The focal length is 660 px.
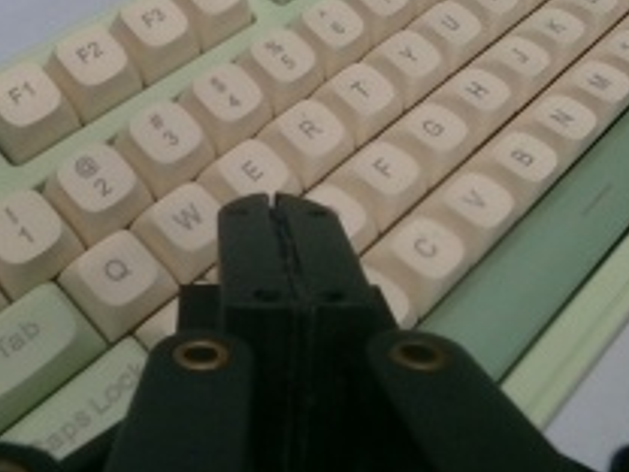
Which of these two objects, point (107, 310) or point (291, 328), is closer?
point (291, 328)

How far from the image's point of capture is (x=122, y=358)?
11.9cm

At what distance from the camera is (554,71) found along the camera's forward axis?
18.7 cm

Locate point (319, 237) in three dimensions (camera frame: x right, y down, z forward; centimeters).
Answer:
(0.0, 0.0, 8.8)

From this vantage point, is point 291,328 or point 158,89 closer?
point 291,328

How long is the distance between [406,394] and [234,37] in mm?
127

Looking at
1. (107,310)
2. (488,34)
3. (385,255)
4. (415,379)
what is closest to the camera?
(415,379)

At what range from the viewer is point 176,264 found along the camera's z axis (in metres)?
0.132

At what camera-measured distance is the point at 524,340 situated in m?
0.142

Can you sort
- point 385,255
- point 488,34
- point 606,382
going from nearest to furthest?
point 385,255
point 606,382
point 488,34

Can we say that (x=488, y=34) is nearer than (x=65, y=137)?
No

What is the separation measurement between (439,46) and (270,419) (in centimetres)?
13.1

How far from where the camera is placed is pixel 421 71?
6.76 inches

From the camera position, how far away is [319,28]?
0.550ft

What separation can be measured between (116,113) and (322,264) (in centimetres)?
8.8

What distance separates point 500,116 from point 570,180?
0.073ft

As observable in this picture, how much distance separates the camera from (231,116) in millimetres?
149

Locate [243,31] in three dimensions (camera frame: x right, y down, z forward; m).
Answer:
(-0.019, -0.054, 0.171)

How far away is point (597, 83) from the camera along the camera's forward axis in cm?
18.3

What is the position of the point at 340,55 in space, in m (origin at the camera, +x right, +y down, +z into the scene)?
(0.006, -0.046, 0.168)

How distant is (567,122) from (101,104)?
114 millimetres

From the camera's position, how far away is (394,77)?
0.561ft

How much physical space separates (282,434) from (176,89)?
0.103 meters
